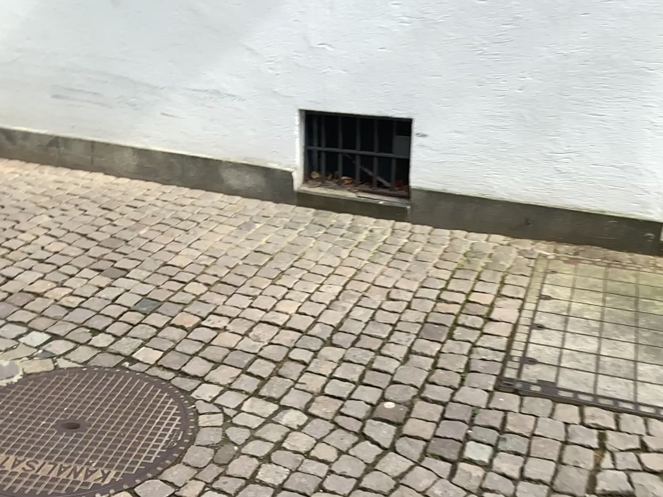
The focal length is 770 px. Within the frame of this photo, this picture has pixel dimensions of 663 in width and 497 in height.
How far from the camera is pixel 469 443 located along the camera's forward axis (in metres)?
2.35

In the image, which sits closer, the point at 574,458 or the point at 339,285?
the point at 574,458

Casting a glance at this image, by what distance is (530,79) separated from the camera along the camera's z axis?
138 inches

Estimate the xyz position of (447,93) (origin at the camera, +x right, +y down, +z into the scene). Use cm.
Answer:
(55, -73, 367)

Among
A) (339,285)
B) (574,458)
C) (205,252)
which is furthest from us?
(205,252)

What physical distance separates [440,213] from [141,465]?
2.13 meters

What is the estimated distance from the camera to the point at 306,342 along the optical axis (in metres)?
2.91

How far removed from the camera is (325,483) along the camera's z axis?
2172 millimetres

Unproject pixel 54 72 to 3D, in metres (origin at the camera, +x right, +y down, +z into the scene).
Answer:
(-1.56, -0.99, 4.44)

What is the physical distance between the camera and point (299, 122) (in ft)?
13.1

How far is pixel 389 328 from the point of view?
9.86ft

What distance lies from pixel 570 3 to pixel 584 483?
83.7 inches

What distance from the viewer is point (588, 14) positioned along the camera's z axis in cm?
334

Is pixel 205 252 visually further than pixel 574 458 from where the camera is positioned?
Yes

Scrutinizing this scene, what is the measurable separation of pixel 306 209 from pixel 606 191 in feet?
4.91

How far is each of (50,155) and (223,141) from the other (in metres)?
1.12

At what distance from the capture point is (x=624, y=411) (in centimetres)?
247

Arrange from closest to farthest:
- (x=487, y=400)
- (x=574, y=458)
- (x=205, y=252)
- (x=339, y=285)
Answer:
(x=574, y=458) < (x=487, y=400) < (x=339, y=285) < (x=205, y=252)

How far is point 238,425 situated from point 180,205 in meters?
1.87

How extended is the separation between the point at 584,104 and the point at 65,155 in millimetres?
2888

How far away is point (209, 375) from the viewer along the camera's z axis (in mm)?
2712

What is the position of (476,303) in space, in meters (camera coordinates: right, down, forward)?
(0.60, 0.23, 3.16)
